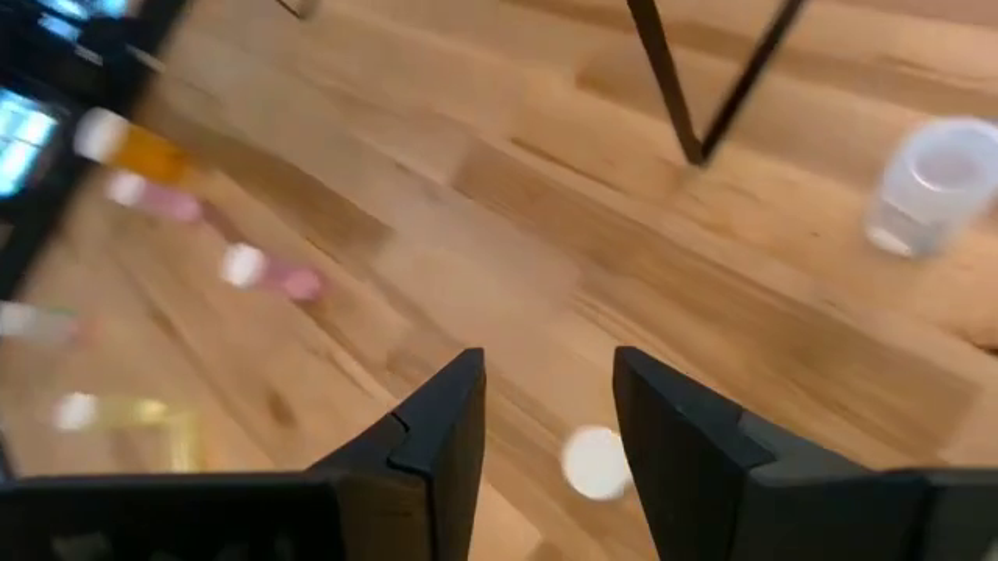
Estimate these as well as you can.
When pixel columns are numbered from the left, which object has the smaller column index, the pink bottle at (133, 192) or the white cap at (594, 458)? the pink bottle
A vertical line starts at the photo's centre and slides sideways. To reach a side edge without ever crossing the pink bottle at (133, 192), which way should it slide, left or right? right
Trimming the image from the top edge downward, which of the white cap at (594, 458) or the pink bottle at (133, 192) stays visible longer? the white cap
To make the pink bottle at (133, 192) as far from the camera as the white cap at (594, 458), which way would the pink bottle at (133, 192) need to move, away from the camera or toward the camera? toward the camera
